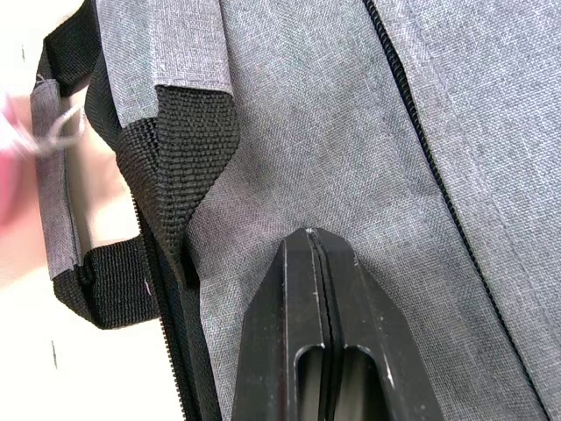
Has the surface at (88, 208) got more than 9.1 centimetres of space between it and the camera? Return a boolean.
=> true
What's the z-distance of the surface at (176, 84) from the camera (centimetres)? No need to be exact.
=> I'd say 9 centimetres.
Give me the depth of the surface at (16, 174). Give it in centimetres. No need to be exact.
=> Maybe 14 centimetres.
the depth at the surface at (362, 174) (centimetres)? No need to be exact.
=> Roughly 10 centimetres.
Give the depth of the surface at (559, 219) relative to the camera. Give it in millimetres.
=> Maybe 75 millimetres.
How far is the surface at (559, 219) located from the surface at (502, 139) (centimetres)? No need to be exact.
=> It's about 2 centimetres.
